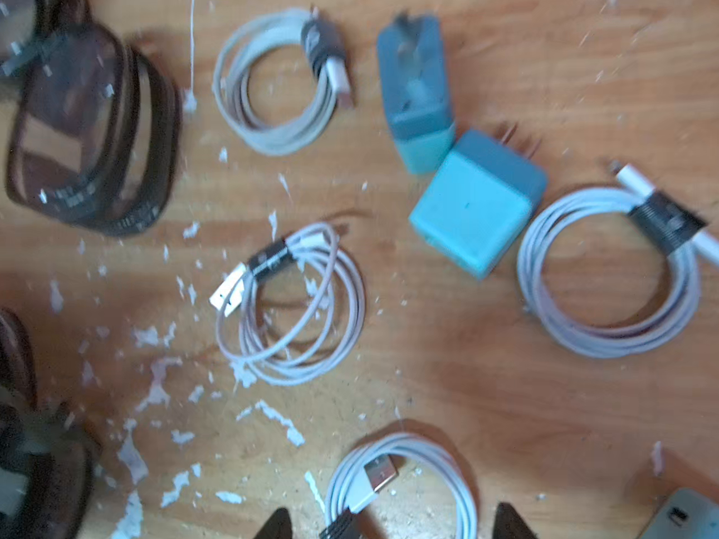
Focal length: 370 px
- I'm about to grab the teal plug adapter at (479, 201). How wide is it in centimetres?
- Just about 4.2 centimeters.
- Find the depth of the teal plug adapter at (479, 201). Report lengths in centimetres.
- Close to 15.3 centimeters.
